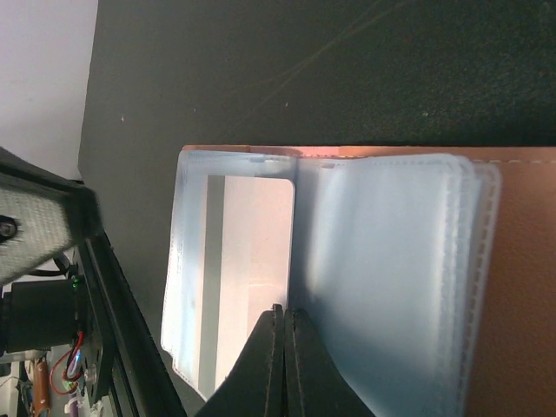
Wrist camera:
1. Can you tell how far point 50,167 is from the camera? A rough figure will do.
56 centimeters from the camera.
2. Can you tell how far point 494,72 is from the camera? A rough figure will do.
6 centimeters from the camera.
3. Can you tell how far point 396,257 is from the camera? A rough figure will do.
8 centimeters from the camera.
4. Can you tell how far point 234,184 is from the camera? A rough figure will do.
12 centimeters from the camera.
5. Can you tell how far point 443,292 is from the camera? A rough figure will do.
7 centimeters from the camera.
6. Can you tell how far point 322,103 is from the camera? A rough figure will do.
10 centimeters from the camera.
